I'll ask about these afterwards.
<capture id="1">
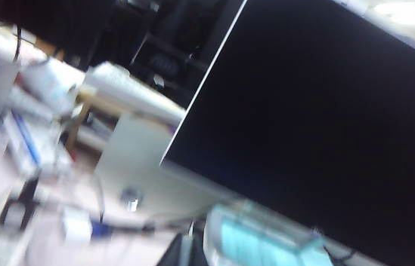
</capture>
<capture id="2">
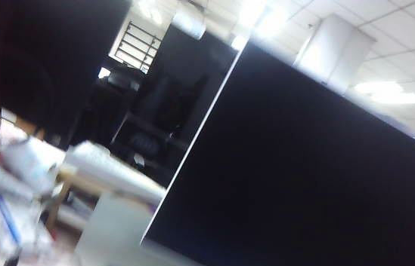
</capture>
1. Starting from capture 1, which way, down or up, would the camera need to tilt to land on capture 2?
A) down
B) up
B
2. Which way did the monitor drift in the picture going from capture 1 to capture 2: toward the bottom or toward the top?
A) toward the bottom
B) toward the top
A
